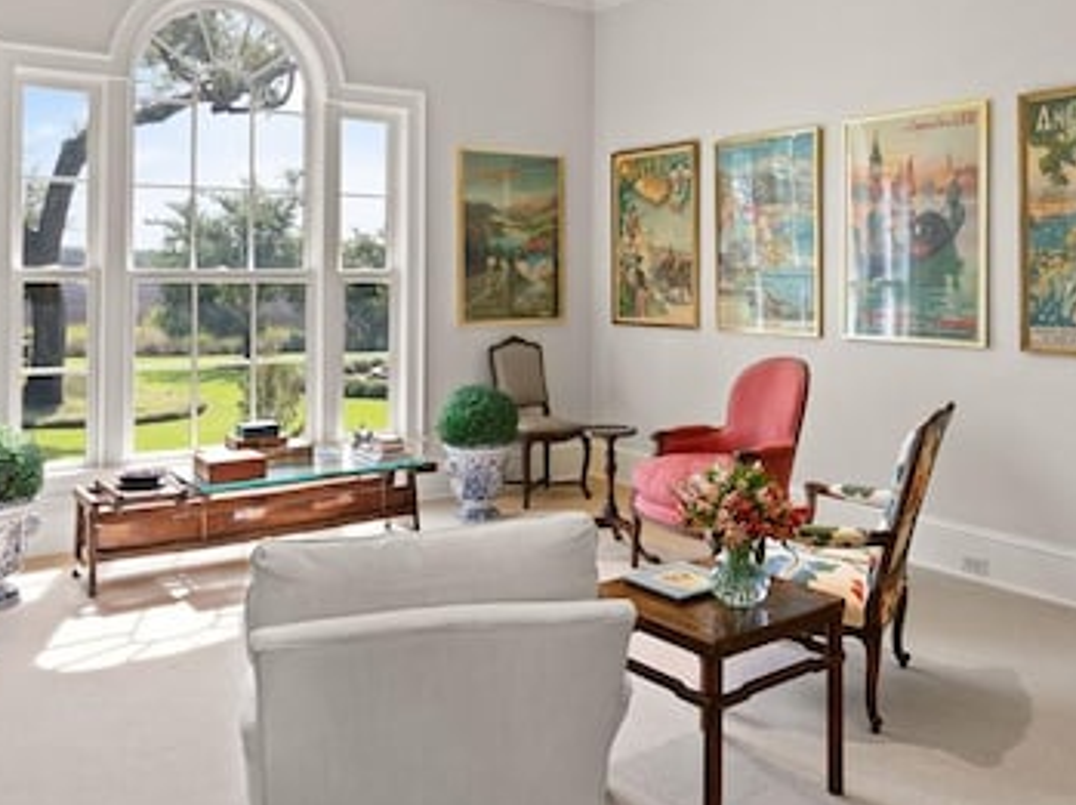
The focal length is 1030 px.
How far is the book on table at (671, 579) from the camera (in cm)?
297.5
